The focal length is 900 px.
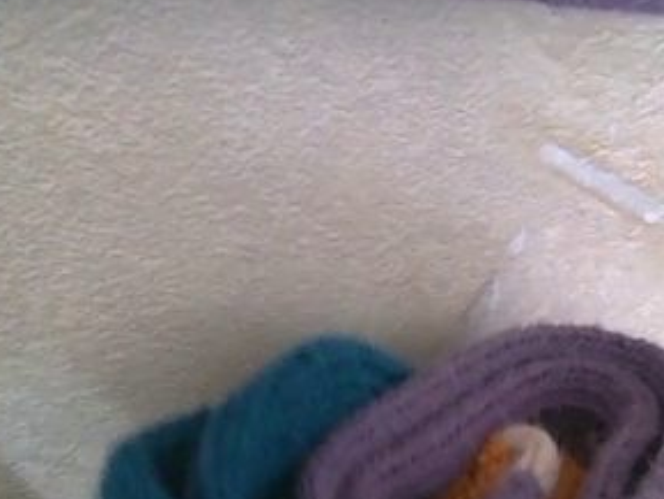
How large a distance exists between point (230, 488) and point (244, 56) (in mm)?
38

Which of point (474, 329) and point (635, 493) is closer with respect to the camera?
point (635, 493)

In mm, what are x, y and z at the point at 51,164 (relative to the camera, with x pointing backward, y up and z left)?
(-76, 7, 24)

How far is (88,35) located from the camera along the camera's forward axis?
7.3cm

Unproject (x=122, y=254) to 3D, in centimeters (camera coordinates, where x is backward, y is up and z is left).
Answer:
(-8.3, 0.0, 1.9)

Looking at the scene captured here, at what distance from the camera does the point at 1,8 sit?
6.9 cm

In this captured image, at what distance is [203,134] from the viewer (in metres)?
0.081

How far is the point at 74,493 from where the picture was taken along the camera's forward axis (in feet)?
0.300

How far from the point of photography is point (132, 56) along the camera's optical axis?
7.5 cm

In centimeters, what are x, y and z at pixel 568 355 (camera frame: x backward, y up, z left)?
(-9.5, -1.1, -2.5)

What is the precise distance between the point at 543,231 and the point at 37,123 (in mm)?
60

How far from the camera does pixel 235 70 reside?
8.0cm

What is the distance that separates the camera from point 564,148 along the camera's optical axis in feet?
0.337

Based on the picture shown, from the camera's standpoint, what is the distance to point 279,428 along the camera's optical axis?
0.276 ft

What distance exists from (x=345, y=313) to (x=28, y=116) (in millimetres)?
40

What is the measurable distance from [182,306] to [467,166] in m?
0.034

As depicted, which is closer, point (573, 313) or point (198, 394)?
point (198, 394)

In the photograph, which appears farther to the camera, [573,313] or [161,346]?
[573,313]

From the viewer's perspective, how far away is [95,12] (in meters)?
0.073
